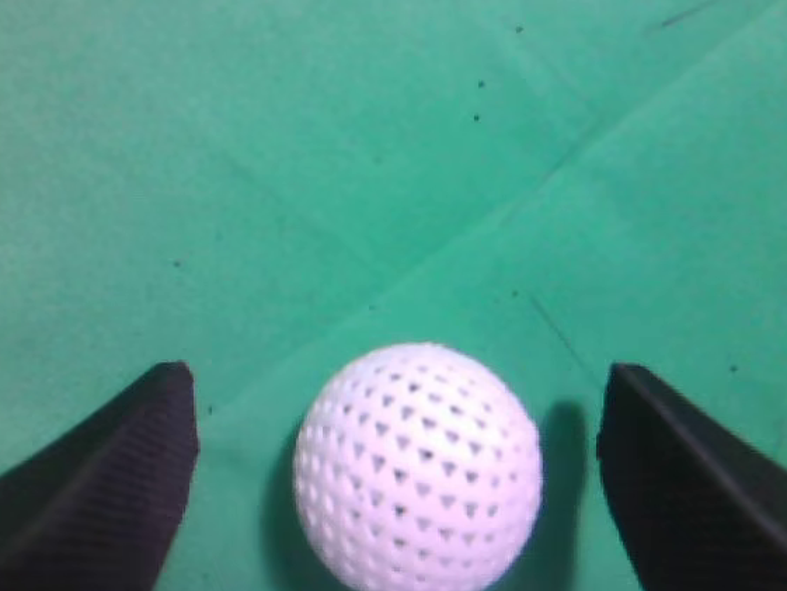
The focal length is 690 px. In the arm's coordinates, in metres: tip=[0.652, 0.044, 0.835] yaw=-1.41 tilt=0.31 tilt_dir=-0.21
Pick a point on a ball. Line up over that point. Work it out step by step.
Ball: pixel (417, 448)
Going straight down, the gripper lands at: (404, 416)
Error right in the image ≈ -0.001 m
Error up in the image ≈ 0.004 m
Image right, in the arm's axes = (cos(yaw), sin(yaw)) = (cos(-1.41), sin(-1.41)) = (0.160, -0.987)
Image up, in the arm's axes = (-sin(yaw), cos(yaw)) = (0.987, 0.160)
Move = error right × image right + error up × image up = -0.001 × (0.160, -0.987) + 0.004 × (0.987, 0.160) = (0.004, 0.002) m
Goal = tip + move = (0.652, 0.044) + (0.004, 0.002) = (0.656, 0.046) m
Distance to move = √(0.004² + 0.002²) = 0.004 m
Lined up to begin with (within 0.02 m)? 0.004 < 0.02, so yes
